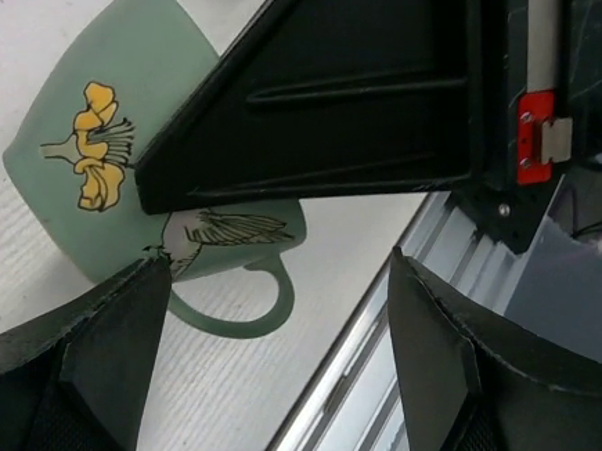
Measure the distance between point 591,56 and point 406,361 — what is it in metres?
0.079

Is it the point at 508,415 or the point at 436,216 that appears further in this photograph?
the point at 436,216

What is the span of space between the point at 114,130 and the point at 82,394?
0.221ft

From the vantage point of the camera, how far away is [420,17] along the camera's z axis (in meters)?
0.120

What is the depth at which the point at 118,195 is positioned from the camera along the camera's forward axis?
0.453 ft

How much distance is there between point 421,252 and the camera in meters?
0.360

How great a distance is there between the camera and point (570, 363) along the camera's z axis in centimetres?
7.7

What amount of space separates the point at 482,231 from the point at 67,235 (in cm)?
31.0

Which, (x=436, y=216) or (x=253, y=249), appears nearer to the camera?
(x=253, y=249)

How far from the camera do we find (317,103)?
0.126 meters

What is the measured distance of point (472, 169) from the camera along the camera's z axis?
0.402 feet

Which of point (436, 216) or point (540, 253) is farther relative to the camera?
point (540, 253)

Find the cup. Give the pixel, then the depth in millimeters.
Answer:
(114, 136), 134 millimeters

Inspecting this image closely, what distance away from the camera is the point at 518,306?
1.250 feet

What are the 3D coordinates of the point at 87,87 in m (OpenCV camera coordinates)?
(-0.054, -0.035, 0.136)

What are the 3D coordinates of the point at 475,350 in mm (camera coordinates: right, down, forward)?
(29, 20, 89)

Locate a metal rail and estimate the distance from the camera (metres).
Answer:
(321,426), 0.299 metres

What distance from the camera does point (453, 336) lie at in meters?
0.097

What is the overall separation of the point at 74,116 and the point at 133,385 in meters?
0.068
